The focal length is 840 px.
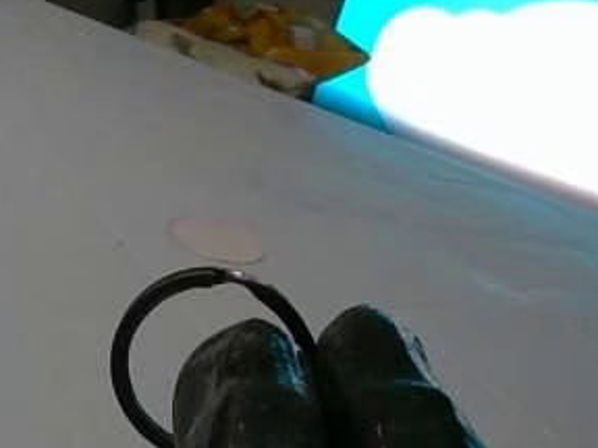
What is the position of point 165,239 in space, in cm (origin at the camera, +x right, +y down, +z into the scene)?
(-6.7, 0.8, 41.1)

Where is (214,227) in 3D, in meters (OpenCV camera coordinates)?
(-0.046, 0.002, 0.446)

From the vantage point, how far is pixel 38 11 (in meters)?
0.81

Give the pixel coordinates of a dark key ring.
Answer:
(181, 345)

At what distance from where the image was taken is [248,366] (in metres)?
0.08

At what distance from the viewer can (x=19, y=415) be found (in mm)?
250

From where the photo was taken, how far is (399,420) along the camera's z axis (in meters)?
0.07

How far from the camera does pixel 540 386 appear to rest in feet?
1.32

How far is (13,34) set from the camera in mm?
711

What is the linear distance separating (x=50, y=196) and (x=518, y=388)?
0.24m

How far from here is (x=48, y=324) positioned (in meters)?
0.30

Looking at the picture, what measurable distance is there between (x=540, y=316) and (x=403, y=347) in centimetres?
41.5

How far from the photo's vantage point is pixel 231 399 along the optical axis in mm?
72
